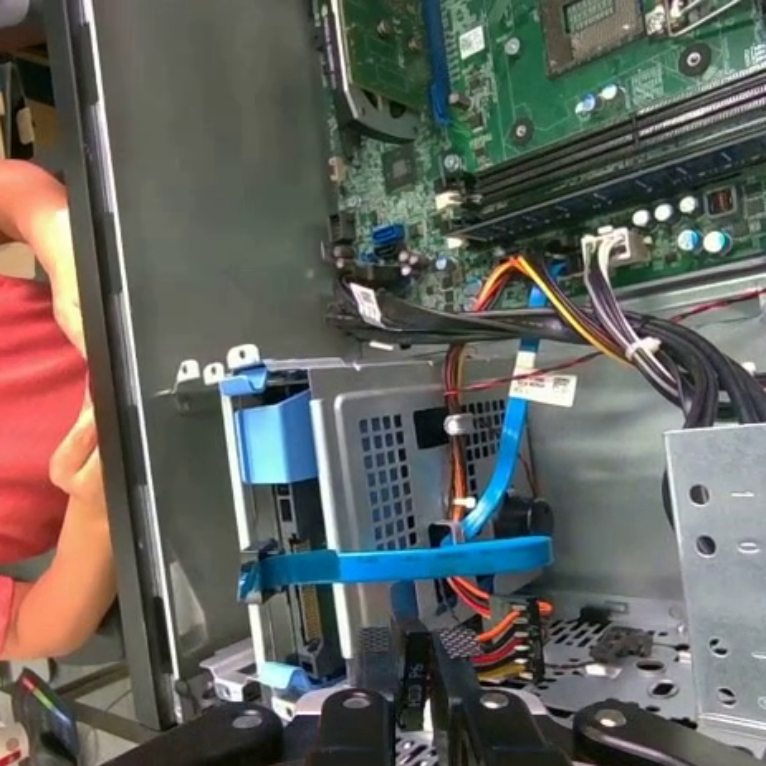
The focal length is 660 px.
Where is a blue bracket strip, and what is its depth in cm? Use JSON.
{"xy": [272, 571], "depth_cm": 16.6}
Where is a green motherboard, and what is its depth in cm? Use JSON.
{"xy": [530, 156], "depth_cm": 29.5}
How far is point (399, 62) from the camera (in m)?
0.301
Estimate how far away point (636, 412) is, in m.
0.296
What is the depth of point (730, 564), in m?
0.126
